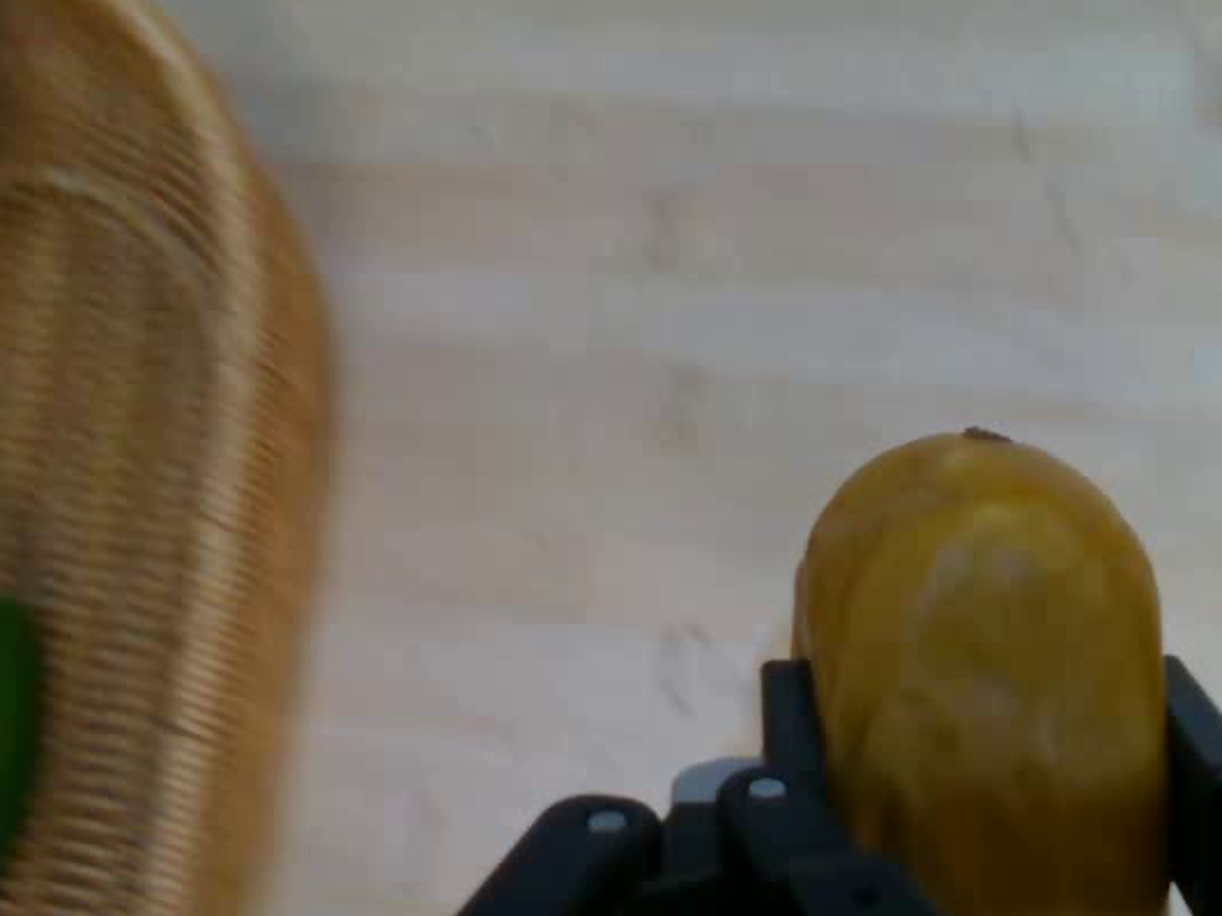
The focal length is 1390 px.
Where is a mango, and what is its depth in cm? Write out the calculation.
Position in the image: (983, 682)
Opposite edges: (818, 694), (1163, 690)
Size in pixels = √((1163 − 818)² + (694 − 690)²) = 345 px
True size ≈ 3.9 cm
Depth = focal length × true size / size in pixels = 1390 × 3.9 / 345 = 15.7 cm
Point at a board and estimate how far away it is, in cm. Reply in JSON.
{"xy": [737, 288], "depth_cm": 37.4}
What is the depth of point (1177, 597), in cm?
33.4
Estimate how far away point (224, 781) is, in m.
0.313
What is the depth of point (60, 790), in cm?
37.0
